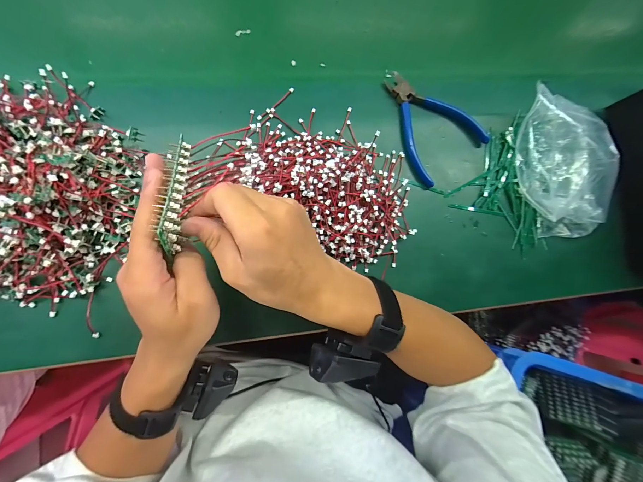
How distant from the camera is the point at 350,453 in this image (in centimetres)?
28.6

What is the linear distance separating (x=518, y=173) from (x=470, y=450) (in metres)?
0.314

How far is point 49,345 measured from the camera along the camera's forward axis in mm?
282

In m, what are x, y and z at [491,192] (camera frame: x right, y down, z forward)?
(0.219, -0.063, 0.359)

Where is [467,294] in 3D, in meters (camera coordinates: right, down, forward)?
(0.186, 0.067, 0.356)

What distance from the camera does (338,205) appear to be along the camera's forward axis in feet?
1.008

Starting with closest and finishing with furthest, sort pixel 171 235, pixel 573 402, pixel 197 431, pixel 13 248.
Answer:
1. pixel 171 235
2. pixel 13 248
3. pixel 197 431
4. pixel 573 402

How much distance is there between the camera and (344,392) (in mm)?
426

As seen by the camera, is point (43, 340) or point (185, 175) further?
point (43, 340)

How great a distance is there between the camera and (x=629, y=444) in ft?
1.888

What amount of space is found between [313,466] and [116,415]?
0.187 metres

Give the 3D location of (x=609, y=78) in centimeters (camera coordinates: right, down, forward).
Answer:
(44.4, -25.1, 43.1)

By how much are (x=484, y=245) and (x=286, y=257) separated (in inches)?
11.32

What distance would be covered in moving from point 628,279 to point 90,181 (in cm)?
67.3

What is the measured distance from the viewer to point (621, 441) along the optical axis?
0.567 m

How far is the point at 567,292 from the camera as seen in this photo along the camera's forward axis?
397 mm

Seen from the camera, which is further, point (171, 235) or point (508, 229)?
point (508, 229)

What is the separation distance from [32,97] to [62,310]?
0.760 ft

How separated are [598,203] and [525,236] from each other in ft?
0.336

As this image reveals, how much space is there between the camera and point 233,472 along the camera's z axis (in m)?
0.259

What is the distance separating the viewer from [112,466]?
247mm

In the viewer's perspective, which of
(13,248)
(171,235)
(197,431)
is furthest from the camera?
(197,431)

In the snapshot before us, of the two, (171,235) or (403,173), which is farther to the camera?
(403,173)
